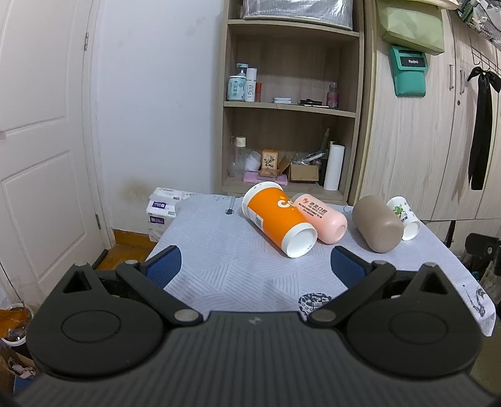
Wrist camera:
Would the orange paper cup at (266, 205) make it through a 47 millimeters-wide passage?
No.
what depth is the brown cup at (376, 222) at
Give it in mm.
362 millimeters.
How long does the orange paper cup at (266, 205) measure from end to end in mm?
153 millimeters.
